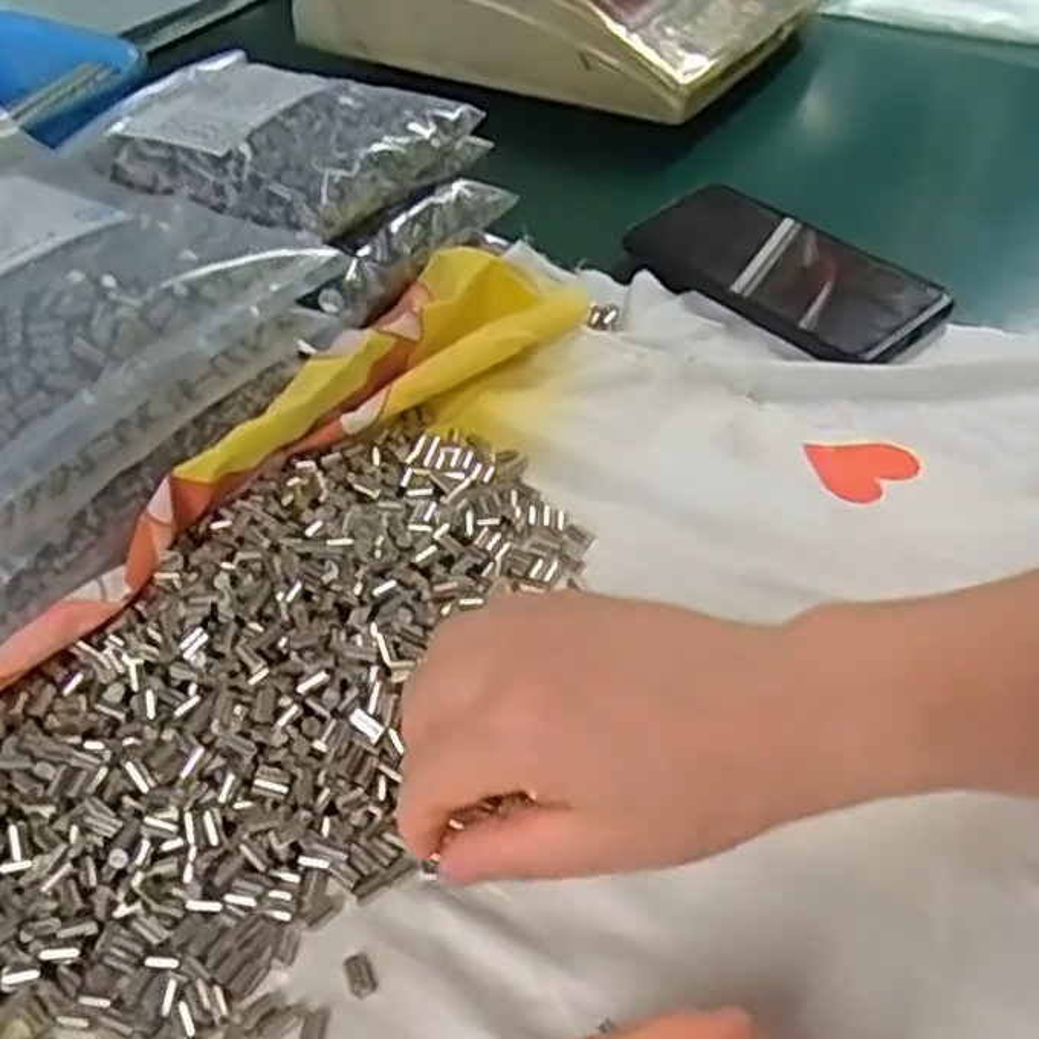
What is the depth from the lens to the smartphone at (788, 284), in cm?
53.6
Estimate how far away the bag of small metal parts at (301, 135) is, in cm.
50.9
